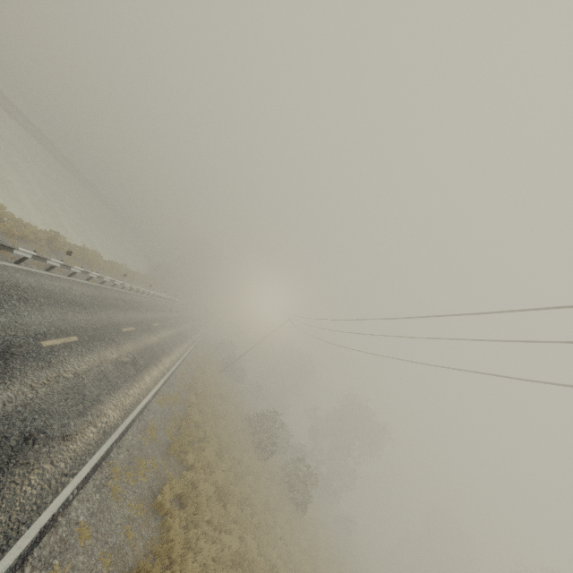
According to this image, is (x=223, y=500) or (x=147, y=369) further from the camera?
(x=147, y=369)

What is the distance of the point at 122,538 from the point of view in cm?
690

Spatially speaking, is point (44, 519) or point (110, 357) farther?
point (110, 357)

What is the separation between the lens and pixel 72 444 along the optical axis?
7.27 meters

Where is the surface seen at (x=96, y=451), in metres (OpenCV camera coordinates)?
(-5.23, 4.54, 7.88)

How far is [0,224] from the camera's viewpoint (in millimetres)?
11898

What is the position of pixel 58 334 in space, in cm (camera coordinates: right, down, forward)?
(-798, 168, 1003)

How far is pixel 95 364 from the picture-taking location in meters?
10.8

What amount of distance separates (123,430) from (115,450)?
3.08 ft

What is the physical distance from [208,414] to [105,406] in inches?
433

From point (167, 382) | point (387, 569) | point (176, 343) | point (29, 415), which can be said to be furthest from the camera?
point (387, 569)

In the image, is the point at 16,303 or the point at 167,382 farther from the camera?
the point at 167,382

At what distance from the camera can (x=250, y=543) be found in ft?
38.4

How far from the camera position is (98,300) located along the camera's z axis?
16.2m

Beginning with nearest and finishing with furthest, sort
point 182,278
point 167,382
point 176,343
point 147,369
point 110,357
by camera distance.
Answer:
point 110,357, point 147,369, point 167,382, point 176,343, point 182,278

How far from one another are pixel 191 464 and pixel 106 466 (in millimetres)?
5276

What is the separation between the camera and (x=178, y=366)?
22125 mm

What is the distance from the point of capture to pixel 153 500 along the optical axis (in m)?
8.84

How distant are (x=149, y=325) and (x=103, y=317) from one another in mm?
7482
